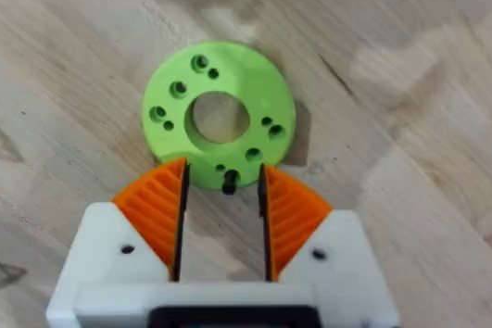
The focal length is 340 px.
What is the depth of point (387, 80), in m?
0.201
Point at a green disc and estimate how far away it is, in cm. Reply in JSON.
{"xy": [217, 67], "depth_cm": 18.5}
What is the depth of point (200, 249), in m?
0.254
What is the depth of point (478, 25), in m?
0.187
